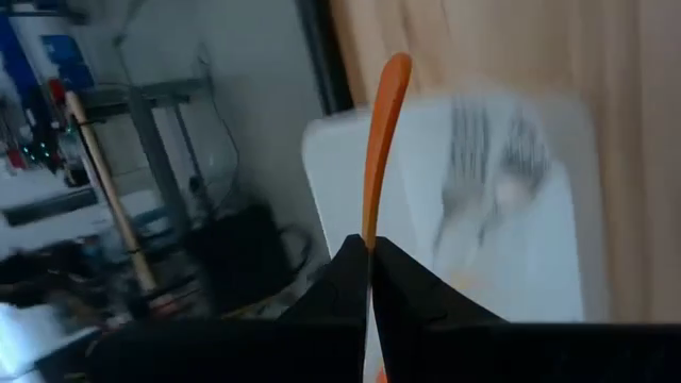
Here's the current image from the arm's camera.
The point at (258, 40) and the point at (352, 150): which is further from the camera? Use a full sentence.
As for the point at (258, 40) and the point at (352, 150), the farther away is the point at (258, 40).

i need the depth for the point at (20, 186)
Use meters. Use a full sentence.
The point at (20, 186) lies at roughly 2.94 metres from the camera.

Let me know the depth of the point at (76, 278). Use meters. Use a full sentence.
Seen from the camera, the point at (76, 278) lies at a depth of 2.47 metres.

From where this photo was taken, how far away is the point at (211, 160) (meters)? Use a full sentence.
Measured from the camera, the point at (211, 160) is 2.73 metres away.

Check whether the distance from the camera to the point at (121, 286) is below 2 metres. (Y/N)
N

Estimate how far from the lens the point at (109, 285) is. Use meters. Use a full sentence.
The point at (109, 285) lies at roughly 2.49 metres from the camera.

